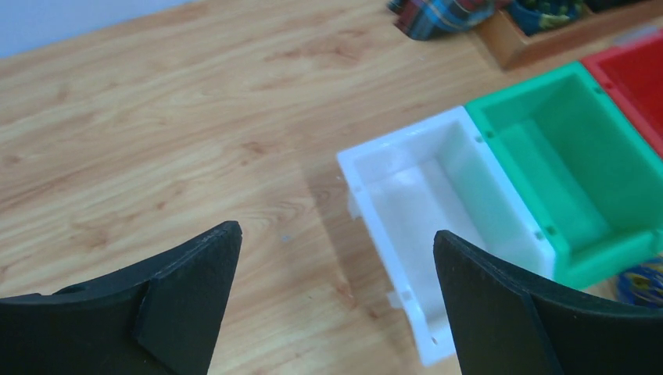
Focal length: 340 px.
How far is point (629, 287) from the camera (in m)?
0.305
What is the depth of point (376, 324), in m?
0.308
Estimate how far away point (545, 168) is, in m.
0.353
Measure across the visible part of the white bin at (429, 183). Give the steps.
Physical size ≈ 12.0 cm
Edges: (381, 260), (515, 191)
Apparent size = √((515 − 381)² + (260 − 191)²) = 151 px
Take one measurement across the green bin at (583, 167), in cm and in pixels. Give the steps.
Physical size ≈ 18.3 cm
Edges: (535, 78), (632, 265)
Apparent size = √((632 − 535)² + (265 − 78)²) = 211 px
